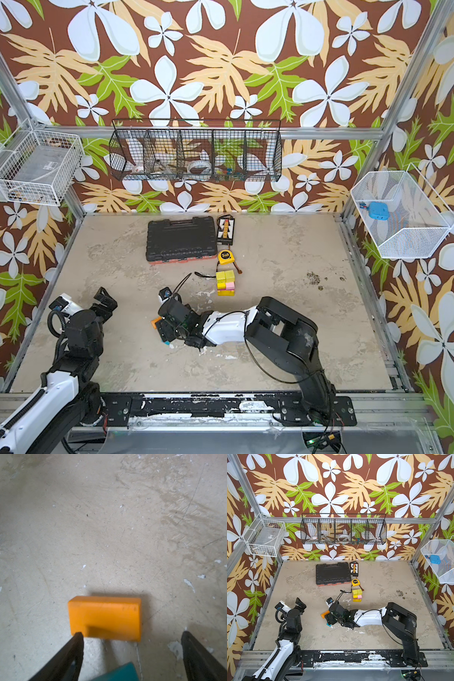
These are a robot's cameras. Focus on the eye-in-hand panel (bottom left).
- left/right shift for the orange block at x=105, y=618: 1.9 cm left
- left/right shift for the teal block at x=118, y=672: 0.9 cm left
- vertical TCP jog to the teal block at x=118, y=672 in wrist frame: 2.1 cm down
